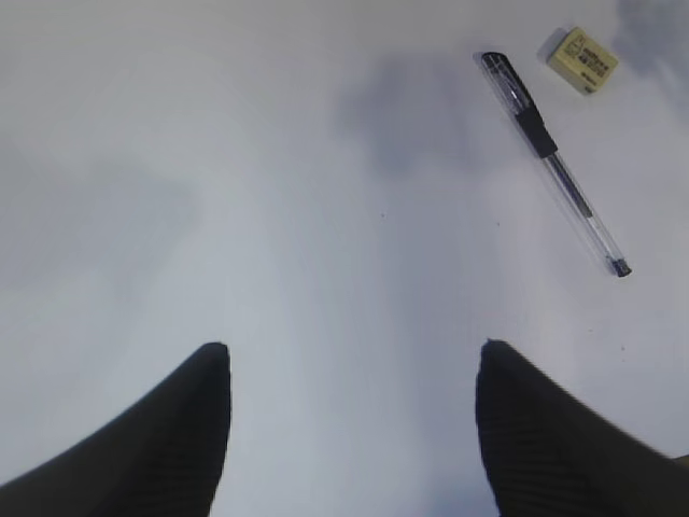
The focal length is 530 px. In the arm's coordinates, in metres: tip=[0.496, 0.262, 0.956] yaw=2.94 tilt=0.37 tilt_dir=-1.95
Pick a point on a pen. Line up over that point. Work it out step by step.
Pen: at (554, 162)
Where the gripper would land: (327, 295)
Gap right in the image ≈ 0.130 m
Gap up in the image ≈ 0.079 m
Image right, in the arm's axes = (cos(yaw), sin(yaw)) = (cos(2.94), sin(2.94)) = (-0.980, 0.200)
Image up, in the arm's axes = (-sin(yaw), cos(yaw)) = (-0.200, -0.980)
Move = gap right × image right + gap up × image up = 0.130 × (-0.980, 0.200) + 0.079 × (-0.200, -0.980) = (-0.143, -0.051) m
Target = tip + move = (0.496, 0.262) + (-0.143, -0.051) = (0.353, 0.211) m
Length of the move = √((-0.143)² + (-0.051)²) = 0.152 m
Lined up before the move (within 0.02 m)? 0.152 ≥ 0.02, so no
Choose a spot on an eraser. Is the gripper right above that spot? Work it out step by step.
Eraser: at (581, 59)
Where the gripper would land: (327, 295)
Gap right in the image ≈ 0.140 m
Gap up in the image ≈ 0.135 m
Image right, in the arm's axes = (cos(yaw), sin(yaw)) = (cos(2.94), sin(2.94)) = (-0.980, 0.200)
Image up, in the arm's axes = (-sin(yaw), cos(yaw)) = (-0.200, -0.980)
Move = gap right × image right + gap up × image up = 0.140 × (-0.980, 0.200) + 0.135 × (-0.200, -0.980) = (-0.164, -0.104) m
Target = tip + move = (0.496, 0.262) + (-0.164, -0.104) = (0.332, 0.158) m
Length of the move = √((-0.164)² + (-0.104)²) = 0.194 m
Lined up (within 0.02 m)? 0.194 ≥ 0.02, so no
